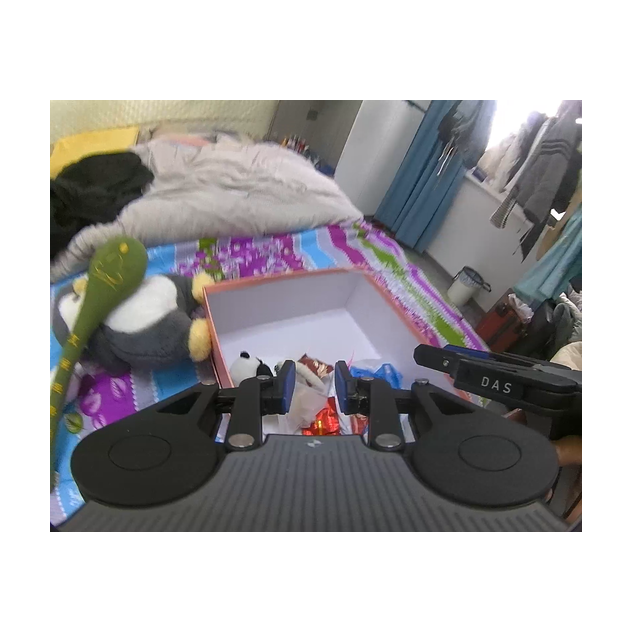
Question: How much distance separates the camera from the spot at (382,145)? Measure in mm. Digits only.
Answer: 1695

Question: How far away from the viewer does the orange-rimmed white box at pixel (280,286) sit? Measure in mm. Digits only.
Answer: 418

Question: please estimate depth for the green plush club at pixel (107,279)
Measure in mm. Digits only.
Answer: 256

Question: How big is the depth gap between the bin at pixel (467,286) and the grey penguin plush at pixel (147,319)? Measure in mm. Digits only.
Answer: 1501

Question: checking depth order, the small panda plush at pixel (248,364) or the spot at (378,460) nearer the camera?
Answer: spot at (378,460)

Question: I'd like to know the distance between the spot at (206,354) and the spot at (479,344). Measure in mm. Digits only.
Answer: 720

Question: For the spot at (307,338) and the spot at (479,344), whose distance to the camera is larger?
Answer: spot at (479,344)

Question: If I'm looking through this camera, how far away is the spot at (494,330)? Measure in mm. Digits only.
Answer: 1350

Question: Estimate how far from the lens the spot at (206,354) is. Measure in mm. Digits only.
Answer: 315

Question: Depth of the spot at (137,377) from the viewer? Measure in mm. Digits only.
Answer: 312

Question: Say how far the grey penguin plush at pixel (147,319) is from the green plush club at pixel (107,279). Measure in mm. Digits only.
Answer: 87

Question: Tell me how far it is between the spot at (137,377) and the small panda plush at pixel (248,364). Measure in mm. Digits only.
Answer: 193

